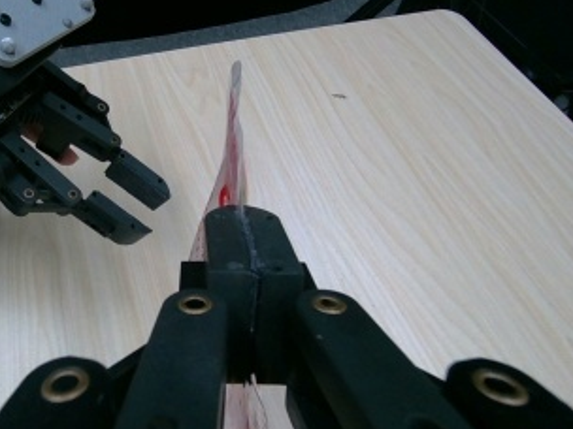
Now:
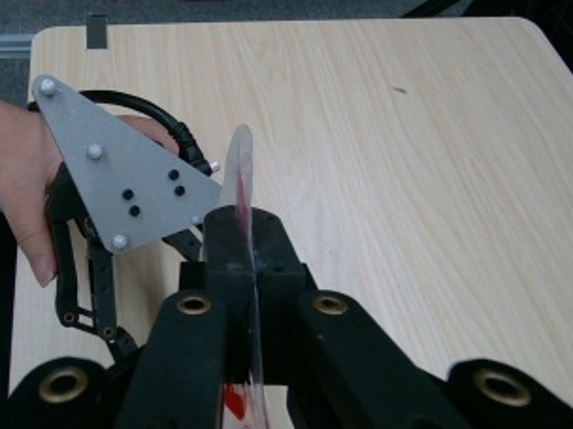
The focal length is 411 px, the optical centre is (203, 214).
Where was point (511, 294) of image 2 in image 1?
[493, 292]
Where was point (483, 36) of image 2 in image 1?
[412, 32]
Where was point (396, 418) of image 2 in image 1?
on the gripper
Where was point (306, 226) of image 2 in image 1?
hidden
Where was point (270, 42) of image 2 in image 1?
[199, 67]
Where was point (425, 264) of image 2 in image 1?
[396, 275]
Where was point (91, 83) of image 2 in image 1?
hidden
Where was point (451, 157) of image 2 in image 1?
[403, 156]
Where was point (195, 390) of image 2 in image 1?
on the gripper
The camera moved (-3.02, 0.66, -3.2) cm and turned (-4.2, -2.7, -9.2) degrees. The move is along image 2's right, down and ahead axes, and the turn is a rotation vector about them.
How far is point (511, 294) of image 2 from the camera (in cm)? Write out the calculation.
Same point in image 1: (493, 292)
Lens distortion: small
Without the rotation = (493, 292) rotated by (4.2, 2.7, 9.2) degrees = (504, 311)
Shift in y = 311 - 294 = 17 px
Pixels from centre = 311 - 214 = 97 px
Depth = (focal length * move down - pixels from centre * move ahead) / shift = (411 * 0.66 - 97 * (-3.2)) / 17 = (271.26 - (-310.4)) / 17 = 581.66 / 17 = 34.2 cm
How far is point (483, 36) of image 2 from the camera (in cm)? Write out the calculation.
Same point in image 1: (412, 32)
Lens distortion: small
Without the rotation = (412, 32) rotated by (4.2, 2.7, 9.2) degrees = (475, 29)
Shift in x = 475 - 483 = -8 px, too small to triangulate
Depth by eye: about 47.4 cm
